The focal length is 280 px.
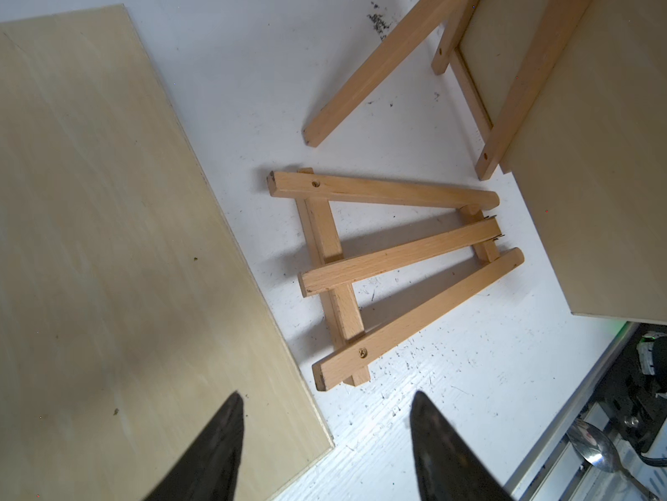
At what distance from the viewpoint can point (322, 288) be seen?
0.735ft

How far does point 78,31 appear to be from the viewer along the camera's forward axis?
0.876 ft

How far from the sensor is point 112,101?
256 mm

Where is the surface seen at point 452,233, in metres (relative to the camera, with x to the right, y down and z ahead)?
(0.118, -0.016, 0.283)

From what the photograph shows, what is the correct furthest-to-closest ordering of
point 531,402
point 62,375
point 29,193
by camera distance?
point 531,402, point 29,193, point 62,375

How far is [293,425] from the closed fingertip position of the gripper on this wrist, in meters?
0.16

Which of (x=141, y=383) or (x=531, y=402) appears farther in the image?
(x=531, y=402)

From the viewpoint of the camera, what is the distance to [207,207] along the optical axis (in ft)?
0.82

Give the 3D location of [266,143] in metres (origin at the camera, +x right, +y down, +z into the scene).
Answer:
(-0.073, -0.108, 0.299)

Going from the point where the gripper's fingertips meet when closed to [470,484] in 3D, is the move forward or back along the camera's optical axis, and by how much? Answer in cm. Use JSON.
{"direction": "back", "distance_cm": 3.4}

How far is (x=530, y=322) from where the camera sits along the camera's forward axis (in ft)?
1.08

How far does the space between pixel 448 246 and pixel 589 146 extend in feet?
0.40

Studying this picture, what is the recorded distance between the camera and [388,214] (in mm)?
317

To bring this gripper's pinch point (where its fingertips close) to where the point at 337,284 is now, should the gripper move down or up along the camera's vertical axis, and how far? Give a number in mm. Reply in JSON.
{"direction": "up", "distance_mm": 23}

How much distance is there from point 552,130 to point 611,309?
0.15 metres

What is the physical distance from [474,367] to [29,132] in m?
0.46

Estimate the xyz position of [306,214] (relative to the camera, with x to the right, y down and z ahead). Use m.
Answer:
(-0.026, -0.032, 0.263)

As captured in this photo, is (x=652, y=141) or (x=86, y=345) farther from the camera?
(x=86, y=345)

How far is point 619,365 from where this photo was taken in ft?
1.11

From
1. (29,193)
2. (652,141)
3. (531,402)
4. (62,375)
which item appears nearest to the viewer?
(652,141)

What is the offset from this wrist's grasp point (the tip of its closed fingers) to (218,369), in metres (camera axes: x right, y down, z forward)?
(-0.089, 0.040, 0.126)

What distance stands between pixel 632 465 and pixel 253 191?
48.5 centimetres

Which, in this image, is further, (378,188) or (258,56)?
(258,56)

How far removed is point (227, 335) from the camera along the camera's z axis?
23.0 centimetres

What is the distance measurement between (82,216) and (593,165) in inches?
15.71

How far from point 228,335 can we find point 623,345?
46.1cm

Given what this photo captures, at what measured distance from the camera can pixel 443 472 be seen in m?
0.07
